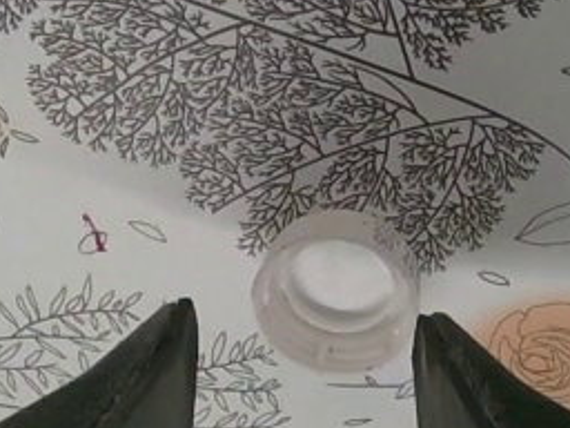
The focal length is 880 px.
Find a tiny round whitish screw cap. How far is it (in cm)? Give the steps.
Position in the image: (337, 281)
Endpoints: (252, 290), (417, 290)
Size in pixels = 417 - 252 = 165 px
Real size ≈ 3.2 cm
Distance = focal length * real size / size in pixels = 880 * 3.2 / 165 = 17.1 cm
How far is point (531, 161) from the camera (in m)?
0.152
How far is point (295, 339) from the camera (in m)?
0.177
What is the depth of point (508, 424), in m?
0.093
